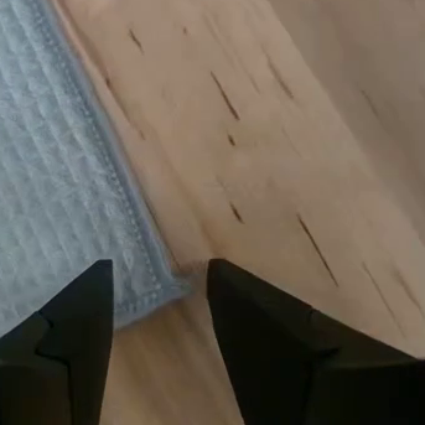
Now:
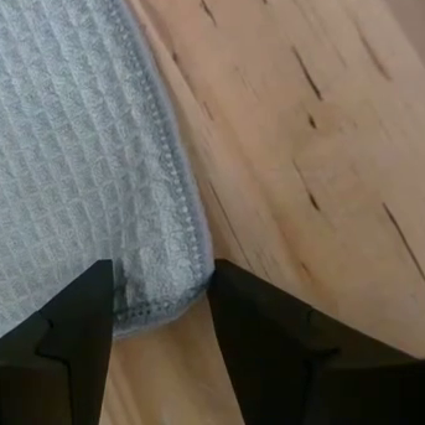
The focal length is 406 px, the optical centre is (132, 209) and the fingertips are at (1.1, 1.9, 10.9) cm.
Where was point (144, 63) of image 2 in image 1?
[82, 90]
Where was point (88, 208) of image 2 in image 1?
[35, 225]
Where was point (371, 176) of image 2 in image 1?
[284, 187]
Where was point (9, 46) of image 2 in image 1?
out of view
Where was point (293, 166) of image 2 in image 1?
[217, 182]
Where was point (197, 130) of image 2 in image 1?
[132, 151]
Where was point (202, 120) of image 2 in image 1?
[135, 141]
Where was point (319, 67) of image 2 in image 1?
[235, 91]
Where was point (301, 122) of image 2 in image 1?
[222, 140]
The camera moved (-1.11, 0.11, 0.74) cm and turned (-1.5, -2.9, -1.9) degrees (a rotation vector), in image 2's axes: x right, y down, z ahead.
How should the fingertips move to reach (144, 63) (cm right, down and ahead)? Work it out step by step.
Match in image 1: (82, 90)
Lens distortion: small
Corrected for the turn = (82, 90) rotated by (1.5, 2.9, 1.9) degrees = (107, 78)
Shift in x = 107 - 144 = -37 px
Pixels from centre = 107 - 132 = -25 px
Depth = (focal length * move right - pixels from centre * move ahead) / shift = (406 * (-1.11) - (-25) * 0.74) / (-37) = (-450.66 - (-18.5)) / (-37) = -432.16 / (-37) = 11.7 cm
Right of the camera = (x - centre x) * depth / focal length = (144 - 132) * 11.7 / 406 = 0.3 cm
Down from the camera = (y - centre y) * depth / focal length = (63 - 209) * 11.7 / 406 = -4.2 cm
Offset = (right, down, depth) - fingertips = (0.3, -4.2, 11.7) - (1.1, 1.9, 10.9) = (-0.8, -6.1, 0.8) cm
Would the fingertips close on that exact spot? no
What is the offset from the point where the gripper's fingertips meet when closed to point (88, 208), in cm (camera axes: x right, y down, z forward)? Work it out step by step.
Match in image 1: (35, 225)
Lens distortion: small
Corrected for the turn = (35, 225) rotated by (1.5, 2.9, 1.9) degrees = (56, 211)
Shift in x = 56 - 88 = -32 px
Pixels from centre = 56 - 132 = -76 px
Depth = (focal length * move right - pixels from centre * move ahead) / shift = (406 * (-1.11) - (-76) * 0.74) / (-32) = (-450.66 - (-56.24)) / (-32) = -394.42 / (-32) = 12.3 cm
Right of the camera = (x - centre x) * depth / focal length = (88 - 132) * 12.3 / 406 = -1.3 cm
Down from the camera = (y - centre y) * depth / focal length = (208 - 209) * 12.3 / 406 = 0.0 cm
Offset = (right, down, depth) - fingertips = (-1.3, 0.0, 12.3) - (1.1, 1.9, 10.9) = (-2.4, -1.9, 1.4) cm
Would the fingertips close on that exact spot? no
